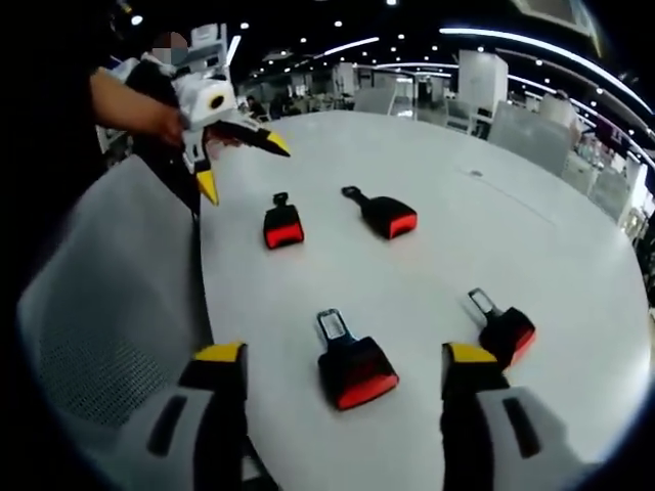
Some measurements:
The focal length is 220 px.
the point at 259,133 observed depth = 28.2 centimetres
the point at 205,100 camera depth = 19.5 centimetres
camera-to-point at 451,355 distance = 7.5 centimetres
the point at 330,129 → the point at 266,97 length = 571.1 centimetres
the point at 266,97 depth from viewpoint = 472.9 centimetres
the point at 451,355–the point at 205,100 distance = 34.9 centimetres
